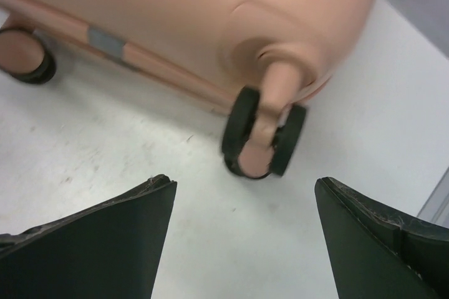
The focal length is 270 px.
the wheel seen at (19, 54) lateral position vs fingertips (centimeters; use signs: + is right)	-25.0
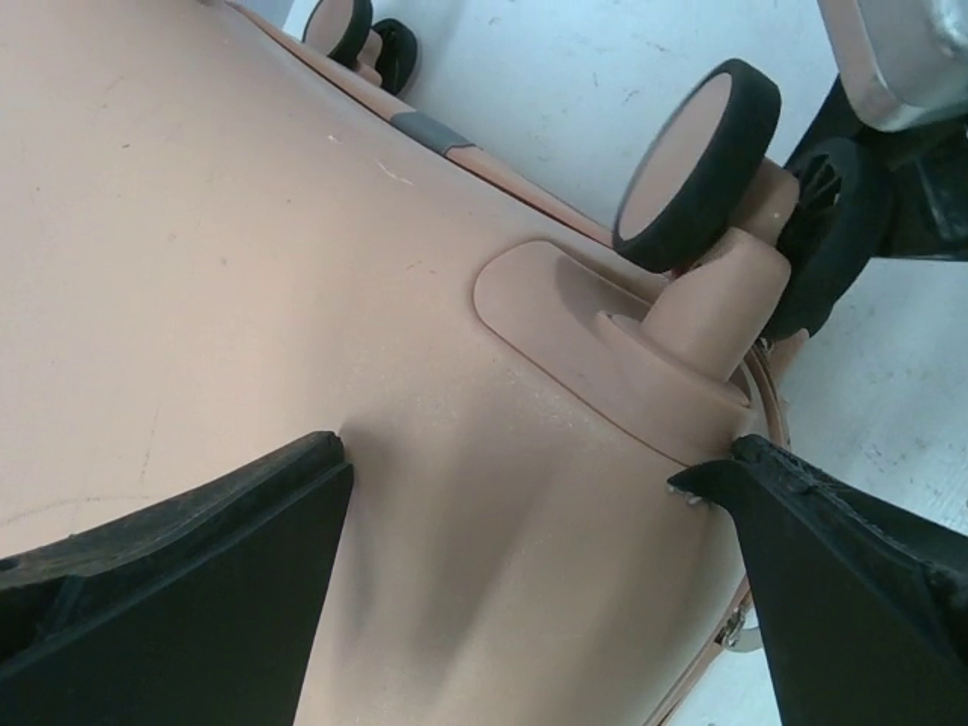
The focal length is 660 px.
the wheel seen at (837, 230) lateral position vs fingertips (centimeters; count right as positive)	6.9
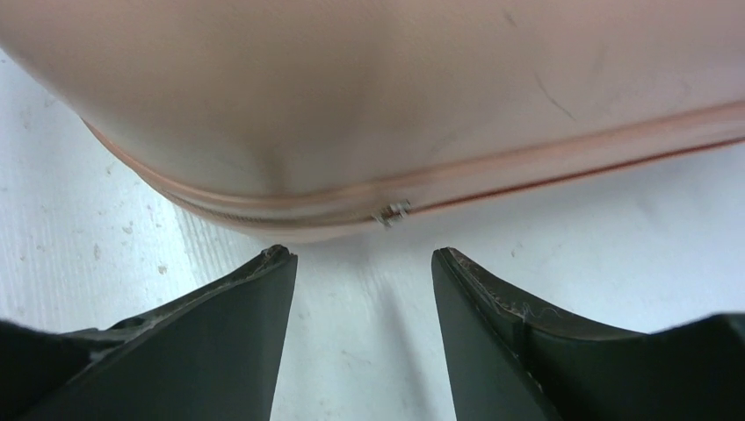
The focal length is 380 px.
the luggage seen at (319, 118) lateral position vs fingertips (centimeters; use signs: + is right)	-1.1
